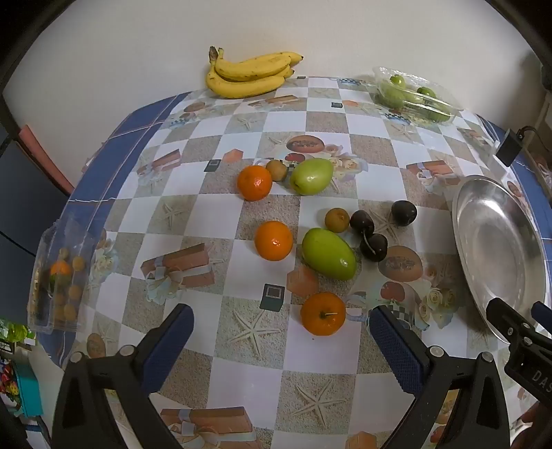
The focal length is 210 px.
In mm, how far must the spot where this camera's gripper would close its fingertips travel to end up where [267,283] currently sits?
71

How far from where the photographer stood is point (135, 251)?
0.23m

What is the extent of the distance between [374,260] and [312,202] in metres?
0.10

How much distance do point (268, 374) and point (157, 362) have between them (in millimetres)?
128

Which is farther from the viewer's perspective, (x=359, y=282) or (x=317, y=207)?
(x=317, y=207)

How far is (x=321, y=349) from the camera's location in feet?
0.56

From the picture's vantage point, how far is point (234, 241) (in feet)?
0.73

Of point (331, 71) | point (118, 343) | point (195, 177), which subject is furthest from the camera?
point (331, 71)

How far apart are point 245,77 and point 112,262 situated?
0.41 m

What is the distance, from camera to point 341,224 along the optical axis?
19.9cm

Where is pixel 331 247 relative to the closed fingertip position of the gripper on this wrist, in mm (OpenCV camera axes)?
(44, -32, 45)

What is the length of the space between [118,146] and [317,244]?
54.0 cm

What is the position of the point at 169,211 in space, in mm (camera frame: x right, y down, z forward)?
(-147, -43, 254)

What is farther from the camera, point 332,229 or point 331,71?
point 331,71

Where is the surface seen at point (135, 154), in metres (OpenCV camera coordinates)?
(-0.300, -0.185, 0.336)

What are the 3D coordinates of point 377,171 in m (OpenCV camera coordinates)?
(0.127, -0.093, 0.245)

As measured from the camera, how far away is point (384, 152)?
258mm

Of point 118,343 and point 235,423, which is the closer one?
point 235,423

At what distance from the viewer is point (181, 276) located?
213mm

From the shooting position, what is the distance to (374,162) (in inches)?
9.92

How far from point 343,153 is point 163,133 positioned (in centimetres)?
35.4

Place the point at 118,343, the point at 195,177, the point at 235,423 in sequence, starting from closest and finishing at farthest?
the point at 235,423 < the point at 118,343 < the point at 195,177

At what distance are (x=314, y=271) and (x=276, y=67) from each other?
0.41m

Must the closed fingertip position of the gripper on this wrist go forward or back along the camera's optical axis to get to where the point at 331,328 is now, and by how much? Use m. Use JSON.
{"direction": "forward", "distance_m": 0.024}

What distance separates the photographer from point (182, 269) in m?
0.22

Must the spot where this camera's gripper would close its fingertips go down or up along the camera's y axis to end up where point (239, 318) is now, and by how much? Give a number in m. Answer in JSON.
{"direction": "down", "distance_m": 0.036}

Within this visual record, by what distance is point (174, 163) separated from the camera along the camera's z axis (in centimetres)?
29.5
